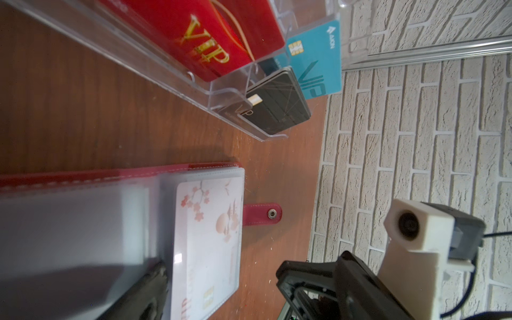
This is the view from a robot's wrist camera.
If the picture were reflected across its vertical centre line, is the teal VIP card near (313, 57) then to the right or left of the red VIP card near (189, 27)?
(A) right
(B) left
B
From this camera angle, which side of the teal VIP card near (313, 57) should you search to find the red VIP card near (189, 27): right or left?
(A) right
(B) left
B
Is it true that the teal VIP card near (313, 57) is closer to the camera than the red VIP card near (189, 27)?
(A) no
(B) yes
A
